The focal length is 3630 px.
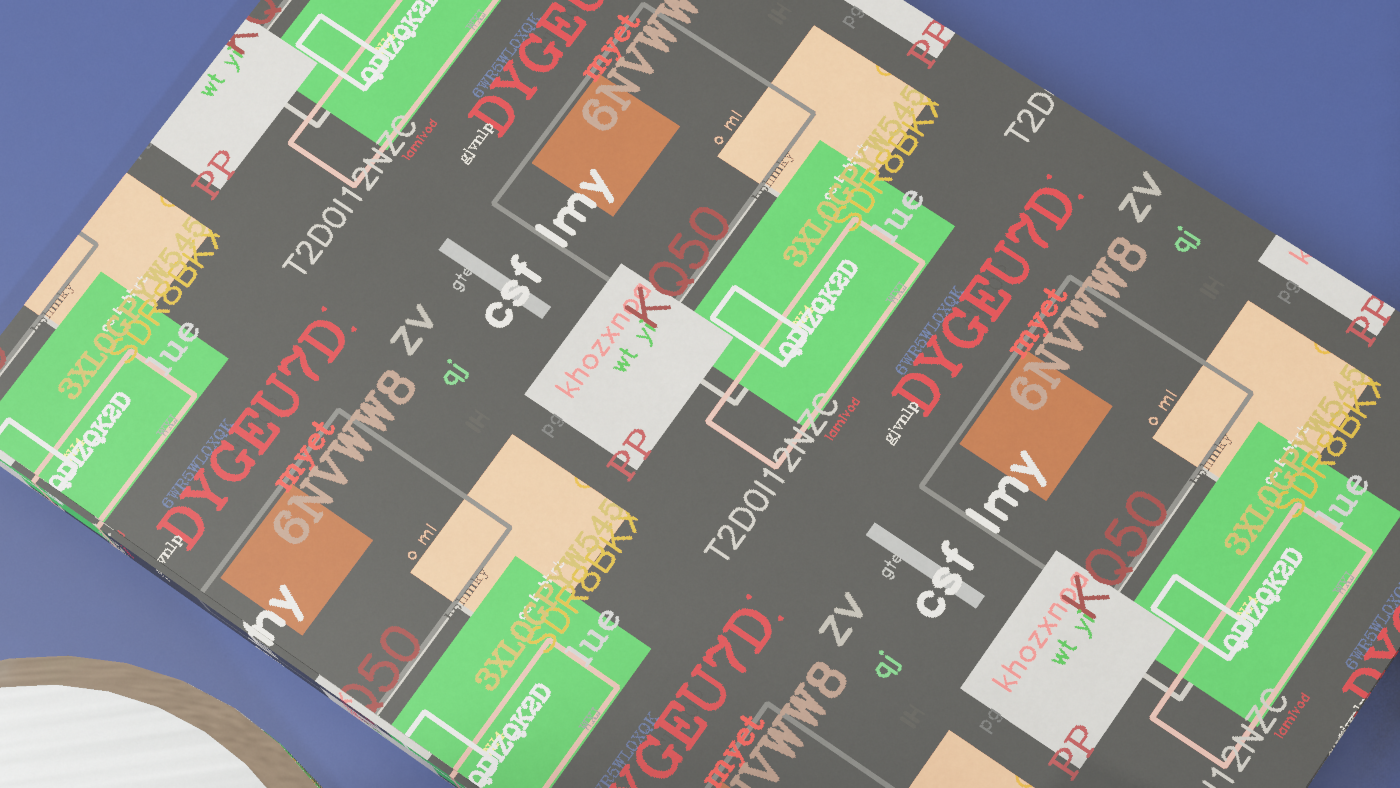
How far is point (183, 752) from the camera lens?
1.260 feet

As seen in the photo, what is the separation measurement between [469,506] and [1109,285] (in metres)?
0.09

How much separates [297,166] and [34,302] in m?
0.04

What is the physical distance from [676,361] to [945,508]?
42 mm

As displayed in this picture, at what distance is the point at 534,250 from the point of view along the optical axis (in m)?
0.50

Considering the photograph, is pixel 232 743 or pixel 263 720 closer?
pixel 232 743

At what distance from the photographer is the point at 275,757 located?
0.39 metres

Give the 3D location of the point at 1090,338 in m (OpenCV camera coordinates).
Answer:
(0.053, -0.007, 0.490)

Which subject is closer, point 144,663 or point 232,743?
point 232,743

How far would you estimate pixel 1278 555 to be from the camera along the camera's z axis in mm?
480

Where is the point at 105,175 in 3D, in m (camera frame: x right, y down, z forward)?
(-0.085, -0.031, 0.521)

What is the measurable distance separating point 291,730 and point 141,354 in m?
0.06

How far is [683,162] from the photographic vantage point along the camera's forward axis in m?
0.50

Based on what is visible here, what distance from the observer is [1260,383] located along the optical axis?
1.598ft

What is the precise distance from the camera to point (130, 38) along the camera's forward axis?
1.728 feet

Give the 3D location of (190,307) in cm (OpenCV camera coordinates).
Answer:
(-7.0, -1.2, 50.0)

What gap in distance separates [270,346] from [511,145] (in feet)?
0.14

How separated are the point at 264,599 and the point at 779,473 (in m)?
0.07

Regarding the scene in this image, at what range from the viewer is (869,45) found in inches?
19.85

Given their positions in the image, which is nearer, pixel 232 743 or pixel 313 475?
pixel 232 743

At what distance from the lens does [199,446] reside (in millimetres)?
495
